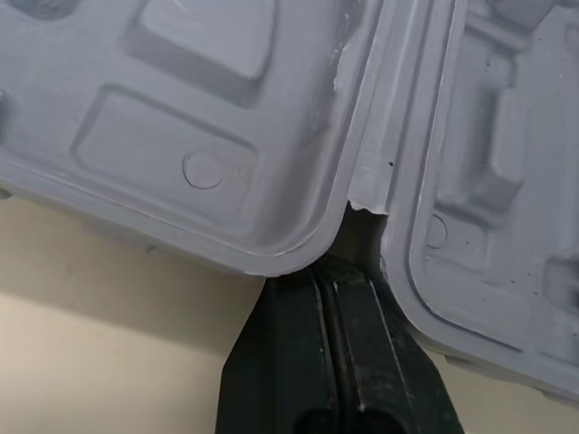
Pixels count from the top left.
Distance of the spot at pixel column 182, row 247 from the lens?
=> 0.067 m
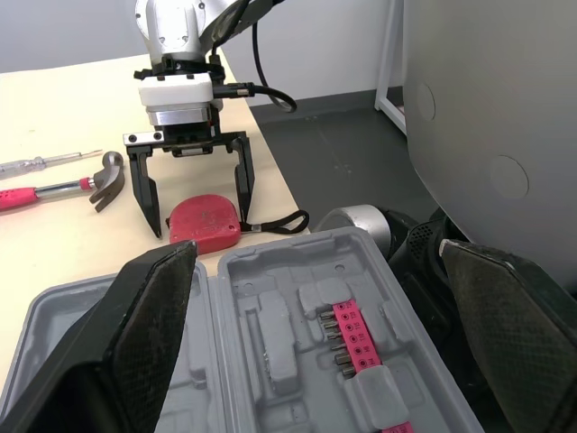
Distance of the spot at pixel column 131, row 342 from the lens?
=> 0.061 m
